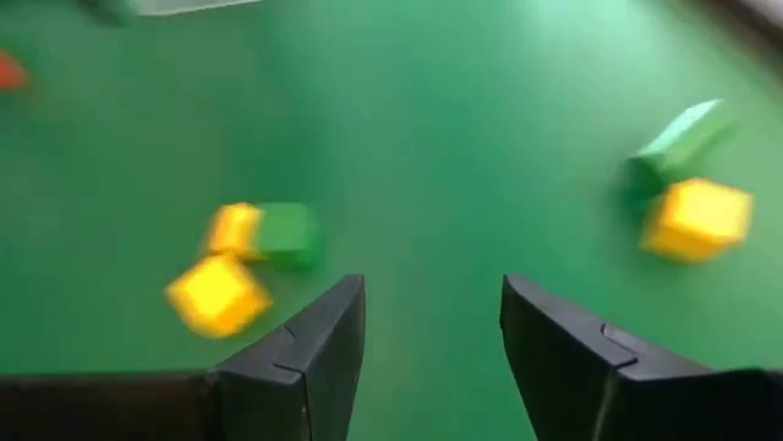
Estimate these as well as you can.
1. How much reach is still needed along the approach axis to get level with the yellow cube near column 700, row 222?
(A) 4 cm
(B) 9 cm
(B)
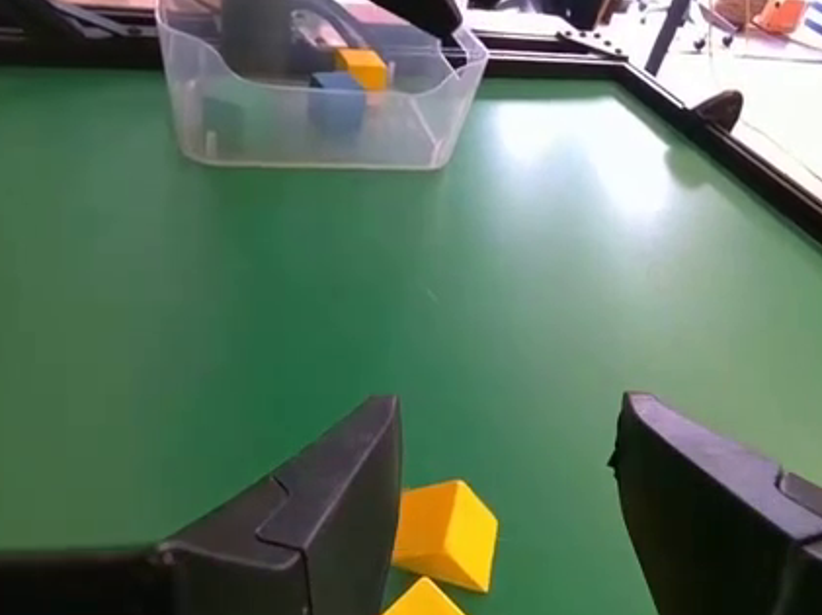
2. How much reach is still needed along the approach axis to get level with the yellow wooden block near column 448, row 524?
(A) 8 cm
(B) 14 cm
(A)
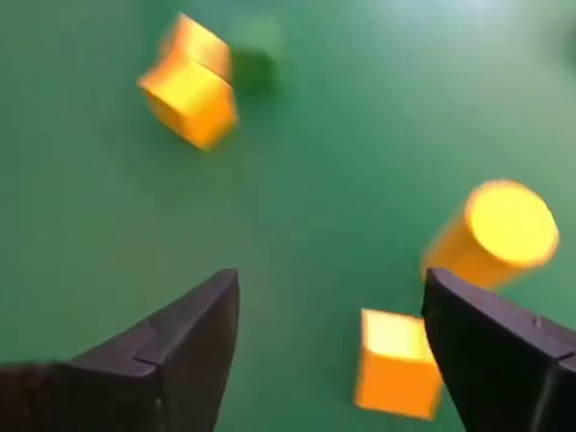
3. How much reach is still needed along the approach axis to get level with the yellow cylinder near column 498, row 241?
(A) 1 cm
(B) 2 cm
(B)
